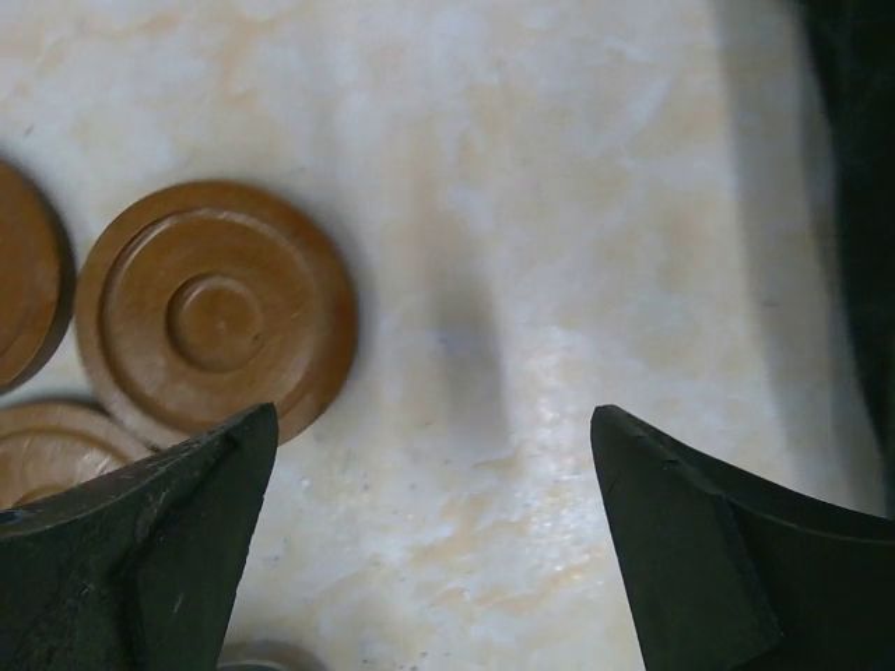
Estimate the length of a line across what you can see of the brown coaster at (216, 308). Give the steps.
True size ≈ 10.9 cm
Opposite edges: (75, 318), (355, 308)
Apparent size = √((355 − 75)² + (318 − 308)²) = 280 px
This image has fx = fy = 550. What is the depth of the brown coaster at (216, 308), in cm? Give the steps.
Depth = focal length × true size / apparent size = 550 × 10.9 / 280 = 21.4 cm
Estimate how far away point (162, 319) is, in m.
0.214
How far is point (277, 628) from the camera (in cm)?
23.1
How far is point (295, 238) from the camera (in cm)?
21.4
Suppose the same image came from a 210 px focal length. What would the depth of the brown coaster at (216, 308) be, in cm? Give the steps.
Depth = focal length × true size / apparent size = 210 × 10.9 / 280 = 8.2 cm
